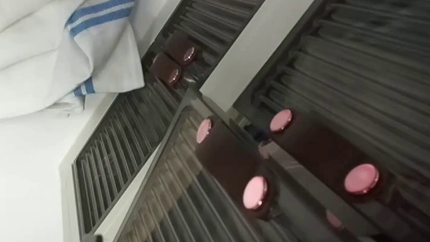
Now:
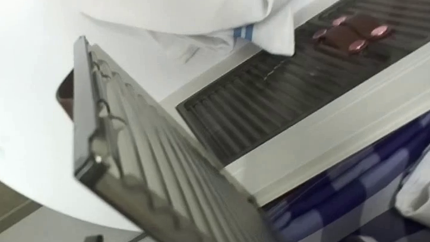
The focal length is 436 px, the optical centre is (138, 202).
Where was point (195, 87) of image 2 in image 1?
[86, 136]
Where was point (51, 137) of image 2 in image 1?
out of view
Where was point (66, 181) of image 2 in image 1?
out of view
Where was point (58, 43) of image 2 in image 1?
out of view
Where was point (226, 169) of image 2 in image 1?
out of view
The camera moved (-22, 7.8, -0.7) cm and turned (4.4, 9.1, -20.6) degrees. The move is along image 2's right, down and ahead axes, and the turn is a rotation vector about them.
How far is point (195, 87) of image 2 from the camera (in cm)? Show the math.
Same point in image 1: (86, 136)
Lens distortion: small
With the camera's turn undone = (86, 136) rotated by (-4.4, -9.1, 20.6) degrees = (38, 141)
Parallax in x = 38 - 195 = -157 px
Pixels from centre = 38 - 138 = -100 px
Depth = (focal length * move right - pixels from centre * move ahead) / parallax = (436 * (-22) - (-100) * (-0.7)) / (-157) = (-9592 - 70) / (-157) = -9662 / (-157) = 61.5 cm
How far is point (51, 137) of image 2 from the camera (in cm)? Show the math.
Same point in image 1: out of view, so can't triangulate
Estimated depth: about 64.2 cm
